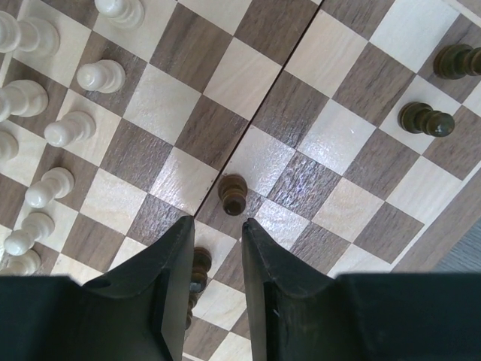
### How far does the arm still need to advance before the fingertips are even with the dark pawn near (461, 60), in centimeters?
5.0cm

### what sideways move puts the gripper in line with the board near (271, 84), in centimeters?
right: 2.8cm

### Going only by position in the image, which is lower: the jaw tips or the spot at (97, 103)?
the jaw tips

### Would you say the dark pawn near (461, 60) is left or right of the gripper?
right

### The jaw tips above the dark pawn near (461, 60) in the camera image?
no

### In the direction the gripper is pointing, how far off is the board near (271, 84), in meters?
0.058m

